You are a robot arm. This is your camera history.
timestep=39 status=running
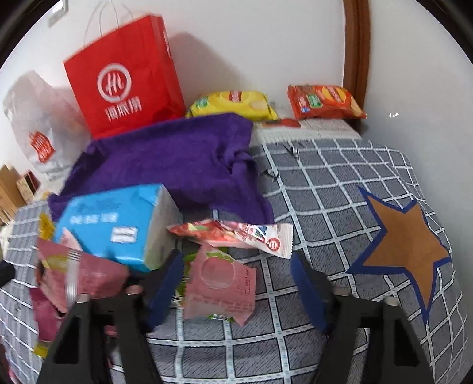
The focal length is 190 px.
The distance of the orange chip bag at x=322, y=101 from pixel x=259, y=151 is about 236mm.
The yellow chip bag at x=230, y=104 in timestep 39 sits 368mm from the camera.
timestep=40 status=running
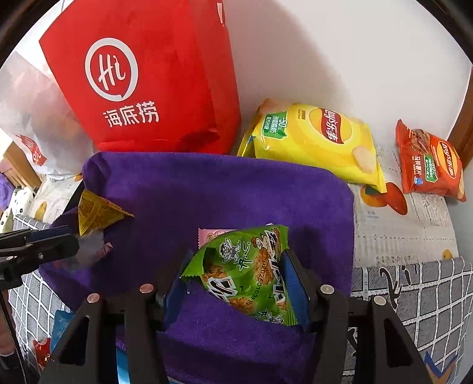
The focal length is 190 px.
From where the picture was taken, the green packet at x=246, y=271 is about 89mm away.
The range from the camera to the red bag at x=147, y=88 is 156mm.
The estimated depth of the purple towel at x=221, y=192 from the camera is 207mm.
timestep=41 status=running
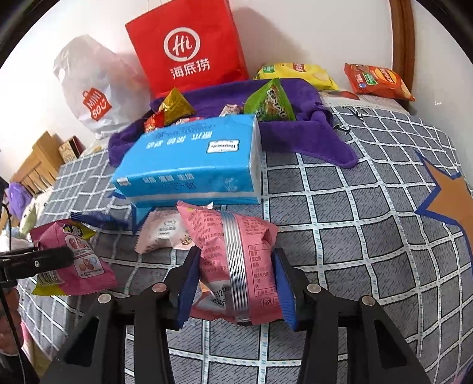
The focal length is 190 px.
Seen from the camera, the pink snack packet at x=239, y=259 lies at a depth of 98mm.
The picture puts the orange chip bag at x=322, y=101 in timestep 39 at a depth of 372mm.
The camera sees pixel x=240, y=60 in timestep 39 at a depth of 387mm.
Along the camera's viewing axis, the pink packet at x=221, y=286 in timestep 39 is 115mm out.
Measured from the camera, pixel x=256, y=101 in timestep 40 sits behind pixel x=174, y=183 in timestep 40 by 51mm.
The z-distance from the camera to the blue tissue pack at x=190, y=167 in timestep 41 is 153mm.
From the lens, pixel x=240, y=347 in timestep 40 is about 114mm away.
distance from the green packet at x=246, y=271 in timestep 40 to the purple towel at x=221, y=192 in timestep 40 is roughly 127mm
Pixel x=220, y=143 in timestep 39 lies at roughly 312mm from the camera.
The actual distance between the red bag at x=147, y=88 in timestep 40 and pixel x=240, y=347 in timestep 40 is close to 253mm.
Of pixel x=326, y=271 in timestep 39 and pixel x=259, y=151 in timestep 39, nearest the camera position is pixel x=326, y=271 in timestep 39.
